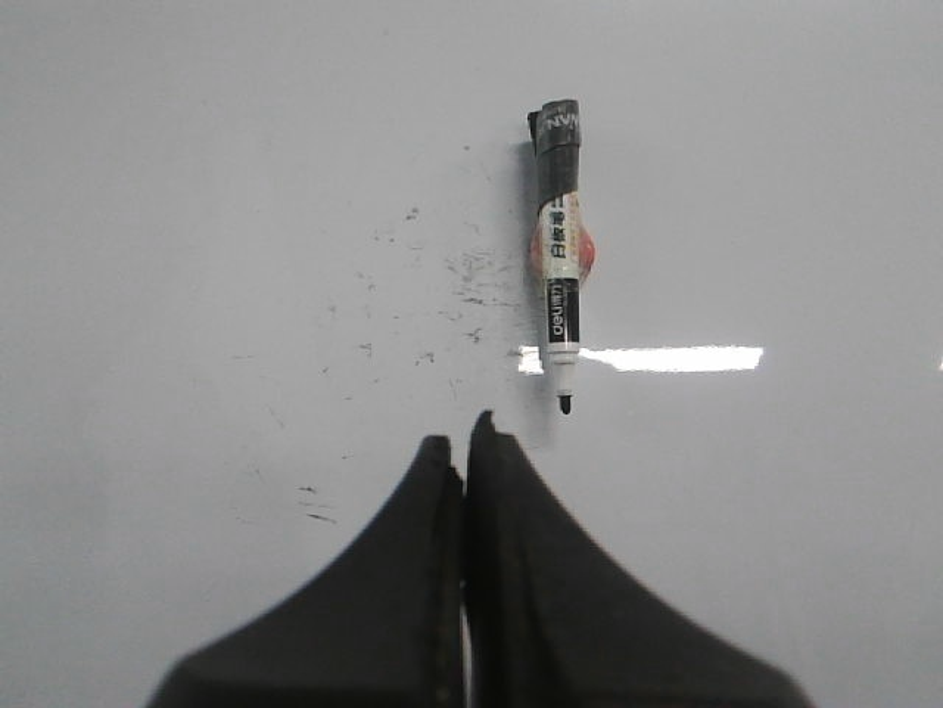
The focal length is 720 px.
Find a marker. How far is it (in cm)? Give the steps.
Position in the image: (562, 250)
Opposite edges: (546, 103), (575, 364)
Size in pixels = sqrt((575 - 546)^2 + (364 - 103)^2) = 263 px
Actual size ≈ 11.3 cm
Depth = focal length * actual size / size in pixels = 720 * 11.3 / 263 = 30.9 cm
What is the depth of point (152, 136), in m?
0.346
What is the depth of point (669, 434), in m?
0.329
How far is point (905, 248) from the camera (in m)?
0.337
